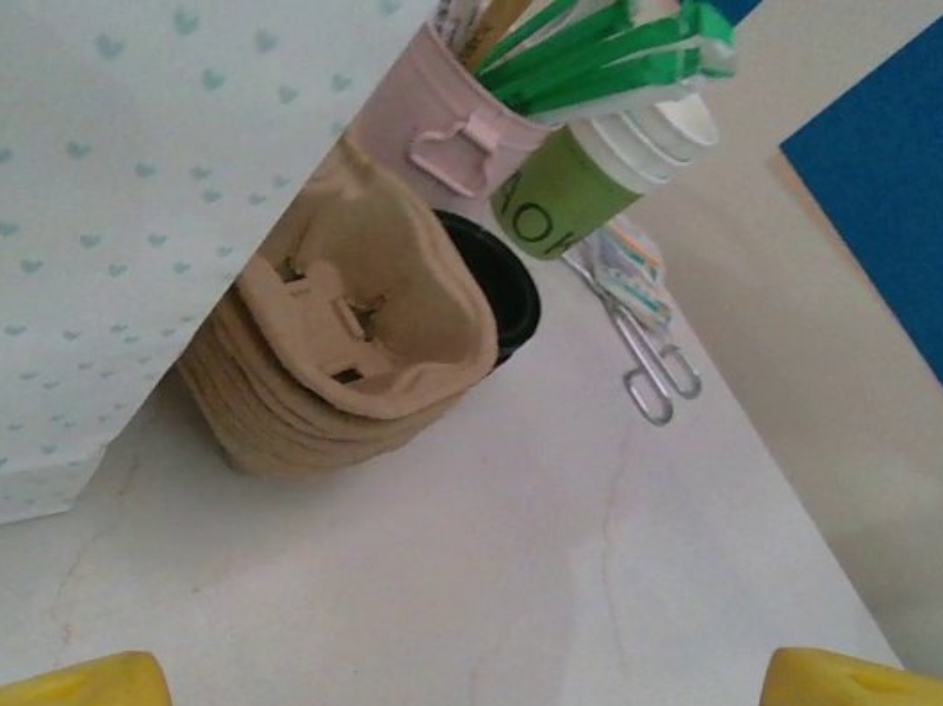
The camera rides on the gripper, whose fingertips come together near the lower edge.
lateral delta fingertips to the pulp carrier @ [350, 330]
Left: 4.4 centimetres.

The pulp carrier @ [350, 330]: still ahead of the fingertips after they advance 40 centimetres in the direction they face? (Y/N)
N.

